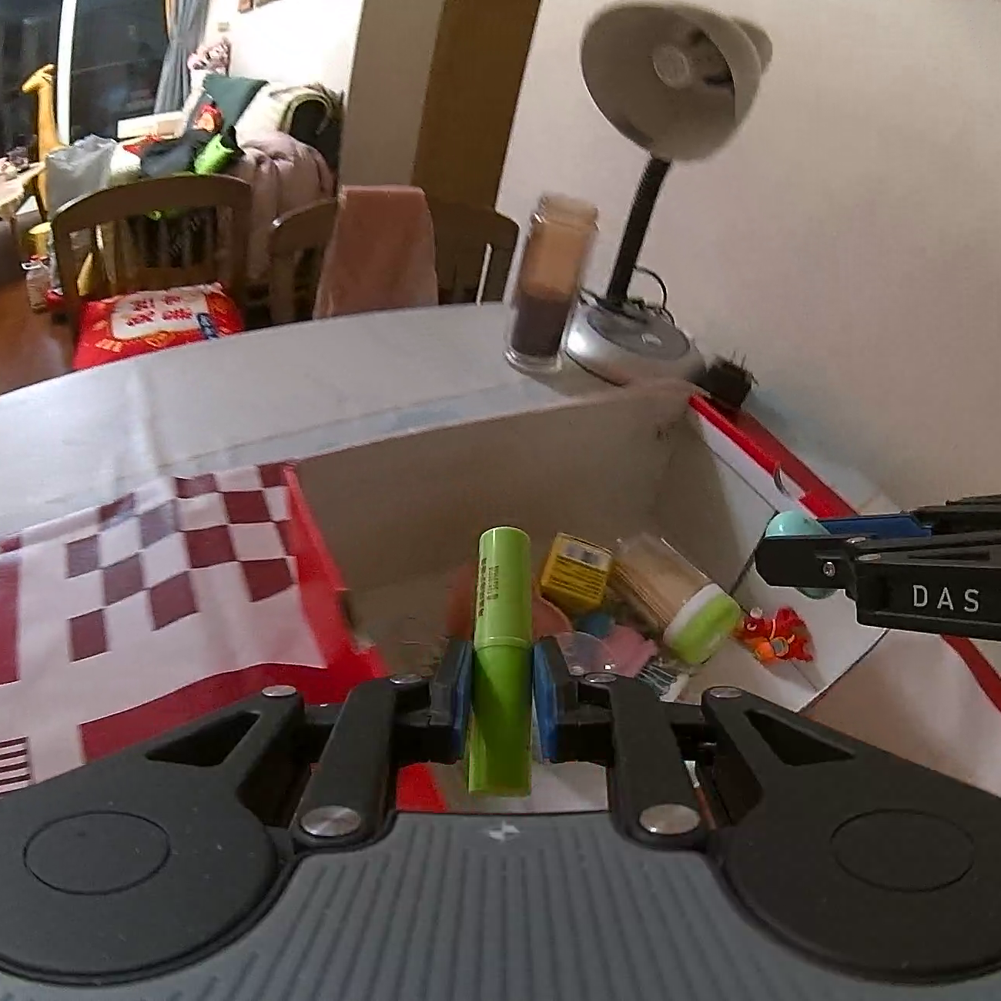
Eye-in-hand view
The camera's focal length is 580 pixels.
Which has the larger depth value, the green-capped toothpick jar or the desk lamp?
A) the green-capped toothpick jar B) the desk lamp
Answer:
B
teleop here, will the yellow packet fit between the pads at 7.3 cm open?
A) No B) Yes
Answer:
B
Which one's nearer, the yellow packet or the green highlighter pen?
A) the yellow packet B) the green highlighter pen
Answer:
B
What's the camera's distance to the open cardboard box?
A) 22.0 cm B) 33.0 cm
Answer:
B
